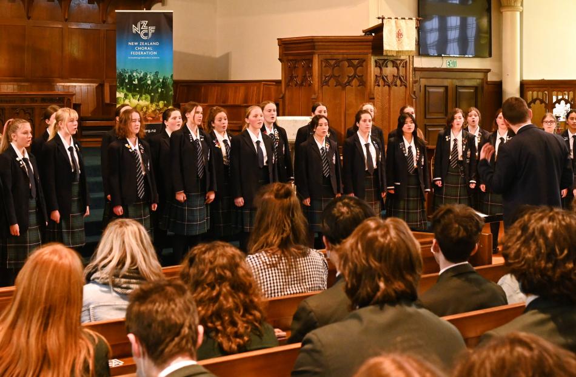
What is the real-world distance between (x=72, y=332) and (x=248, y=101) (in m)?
10.3

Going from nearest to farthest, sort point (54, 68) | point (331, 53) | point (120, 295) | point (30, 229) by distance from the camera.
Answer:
point (120, 295) → point (30, 229) → point (331, 53) → point (54, 68)

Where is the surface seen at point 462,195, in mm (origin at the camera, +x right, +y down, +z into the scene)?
(1817, 70, 7387)

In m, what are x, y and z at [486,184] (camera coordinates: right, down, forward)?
(1.37, -0.03, 4.89)

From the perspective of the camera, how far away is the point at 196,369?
1.77 meters

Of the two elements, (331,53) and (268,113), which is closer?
(268,113)

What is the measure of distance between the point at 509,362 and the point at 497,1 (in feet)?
42.2

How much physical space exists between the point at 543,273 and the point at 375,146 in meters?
4.94

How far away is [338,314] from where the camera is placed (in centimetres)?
246

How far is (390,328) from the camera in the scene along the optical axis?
6.28 ft

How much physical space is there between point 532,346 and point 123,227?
214 cm

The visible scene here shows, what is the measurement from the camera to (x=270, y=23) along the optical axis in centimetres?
1277

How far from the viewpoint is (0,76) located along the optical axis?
38.1 feet

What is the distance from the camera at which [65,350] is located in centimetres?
207

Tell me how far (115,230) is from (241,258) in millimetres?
734

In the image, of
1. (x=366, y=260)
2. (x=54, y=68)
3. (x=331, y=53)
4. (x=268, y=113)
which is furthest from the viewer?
(x=54, y=68)

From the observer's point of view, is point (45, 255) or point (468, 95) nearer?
point (45, 255)

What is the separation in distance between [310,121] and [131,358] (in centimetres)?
448

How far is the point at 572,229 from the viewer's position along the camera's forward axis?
2.22 metres

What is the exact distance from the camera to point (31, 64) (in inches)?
470

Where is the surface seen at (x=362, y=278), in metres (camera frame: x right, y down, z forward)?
(0.21, 0.25, 2.01)

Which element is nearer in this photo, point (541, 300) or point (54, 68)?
point (541, 300)

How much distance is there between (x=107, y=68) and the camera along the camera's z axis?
1242 centimetres
